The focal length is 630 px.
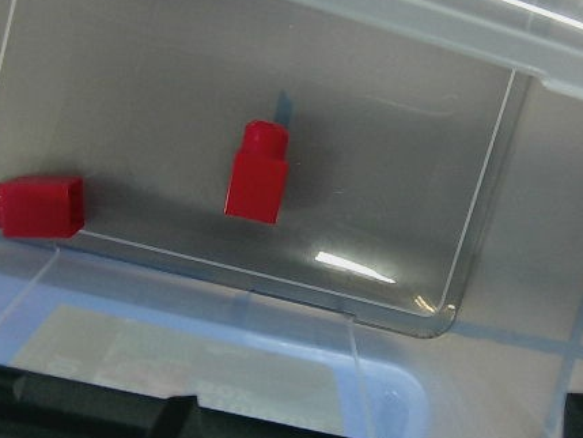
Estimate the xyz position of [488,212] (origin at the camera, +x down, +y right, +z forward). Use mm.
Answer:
(-4, 131, 411)

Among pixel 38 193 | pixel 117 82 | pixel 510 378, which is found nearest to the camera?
pixel 38 193

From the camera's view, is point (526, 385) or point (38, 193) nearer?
point (38, 193)

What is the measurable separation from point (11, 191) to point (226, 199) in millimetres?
120

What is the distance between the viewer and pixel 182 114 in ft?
1.266

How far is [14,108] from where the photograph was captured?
1.245ft

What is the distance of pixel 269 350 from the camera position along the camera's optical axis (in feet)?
1.180

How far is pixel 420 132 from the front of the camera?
0.397 meters

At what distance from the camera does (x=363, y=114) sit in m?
0.393

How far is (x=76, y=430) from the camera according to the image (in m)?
0.245

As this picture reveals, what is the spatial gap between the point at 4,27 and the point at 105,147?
8.8cm

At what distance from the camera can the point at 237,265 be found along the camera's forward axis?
16.04 inches

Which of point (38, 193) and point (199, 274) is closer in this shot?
point (38, 193)

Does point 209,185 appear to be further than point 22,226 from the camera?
Yes

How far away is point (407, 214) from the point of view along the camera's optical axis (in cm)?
40.8

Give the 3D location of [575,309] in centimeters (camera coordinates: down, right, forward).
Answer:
(6.3, 19.7, 42.9)

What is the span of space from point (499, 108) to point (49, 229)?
282 millimetres

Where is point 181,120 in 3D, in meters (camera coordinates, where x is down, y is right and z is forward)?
(-0.060, -0.067, 0.386)

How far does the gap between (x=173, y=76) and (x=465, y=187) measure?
7.81 inches

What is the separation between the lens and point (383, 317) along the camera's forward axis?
0.421 meters

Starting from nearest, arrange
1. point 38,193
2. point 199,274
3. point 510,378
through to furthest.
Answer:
point 38,193
point 199,274
point 510,378

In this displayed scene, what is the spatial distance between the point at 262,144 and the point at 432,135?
4.51 inches

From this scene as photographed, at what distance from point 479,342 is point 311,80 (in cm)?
21.0
